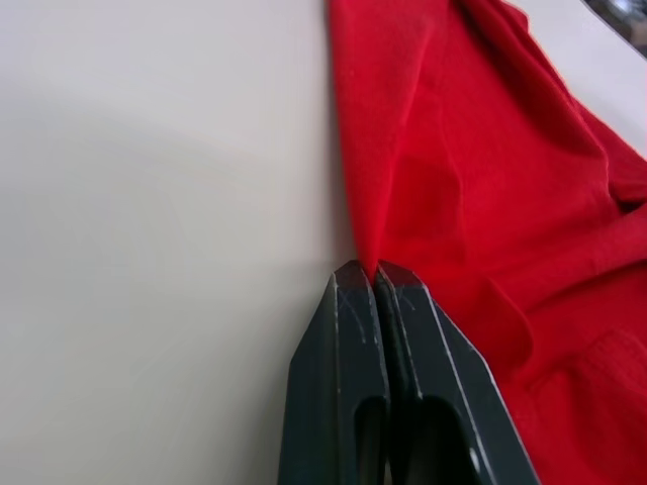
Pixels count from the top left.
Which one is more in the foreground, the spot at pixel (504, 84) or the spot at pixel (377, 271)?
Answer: spot at pixel (377, 271)
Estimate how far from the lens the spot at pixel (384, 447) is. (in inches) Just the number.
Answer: 2.3
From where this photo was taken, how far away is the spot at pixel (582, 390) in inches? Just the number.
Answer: 3.9
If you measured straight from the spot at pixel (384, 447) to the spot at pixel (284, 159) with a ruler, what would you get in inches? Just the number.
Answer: 3.0
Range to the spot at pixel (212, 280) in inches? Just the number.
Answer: 3.4
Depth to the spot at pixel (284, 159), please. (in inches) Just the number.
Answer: 4.3
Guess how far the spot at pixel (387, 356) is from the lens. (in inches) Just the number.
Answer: 2.6
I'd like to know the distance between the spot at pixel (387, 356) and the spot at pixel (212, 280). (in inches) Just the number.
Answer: 1.6
